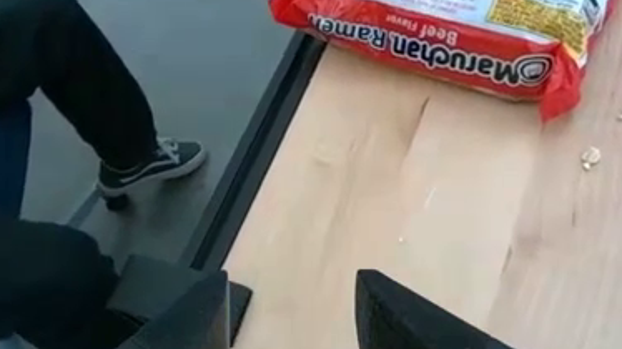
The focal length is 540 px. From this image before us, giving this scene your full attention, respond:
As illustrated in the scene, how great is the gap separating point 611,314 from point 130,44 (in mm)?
1567

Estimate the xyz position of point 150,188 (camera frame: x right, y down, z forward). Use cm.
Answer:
(-37.5, 3.2, 121.5)

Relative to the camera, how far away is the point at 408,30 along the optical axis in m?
0.236

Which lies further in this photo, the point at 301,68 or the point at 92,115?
the point at 92,115

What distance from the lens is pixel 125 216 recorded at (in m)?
1.189

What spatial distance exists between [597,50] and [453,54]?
2.44 inches

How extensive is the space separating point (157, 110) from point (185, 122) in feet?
0.347

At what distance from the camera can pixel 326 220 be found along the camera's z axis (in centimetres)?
22.6

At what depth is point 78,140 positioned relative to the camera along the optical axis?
1.352m

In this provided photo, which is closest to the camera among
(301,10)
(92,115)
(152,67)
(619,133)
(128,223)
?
(619,133)

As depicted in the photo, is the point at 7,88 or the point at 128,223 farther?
the point at 128,223

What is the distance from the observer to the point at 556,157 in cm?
21.9

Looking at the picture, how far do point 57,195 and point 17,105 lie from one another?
0.674 m

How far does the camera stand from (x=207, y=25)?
4.939 ft

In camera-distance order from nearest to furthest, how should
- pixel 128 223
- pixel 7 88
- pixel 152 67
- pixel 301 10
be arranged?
1. pixel 301 10
2. pixel 7 88
3. pixel 128 223
4. pixel 152 67

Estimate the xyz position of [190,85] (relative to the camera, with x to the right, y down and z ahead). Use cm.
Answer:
(-32.2, -23.5, 140.3)

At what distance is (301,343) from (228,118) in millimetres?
1144

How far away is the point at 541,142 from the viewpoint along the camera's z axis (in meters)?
0.224

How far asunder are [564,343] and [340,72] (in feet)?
0.490

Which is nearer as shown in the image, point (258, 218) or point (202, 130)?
point (258, 218)

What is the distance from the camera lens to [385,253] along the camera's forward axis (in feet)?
0.699

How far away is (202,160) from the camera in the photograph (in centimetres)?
121.9

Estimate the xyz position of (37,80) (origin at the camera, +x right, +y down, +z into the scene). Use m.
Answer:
(-0.364, -0.126, 0.679)
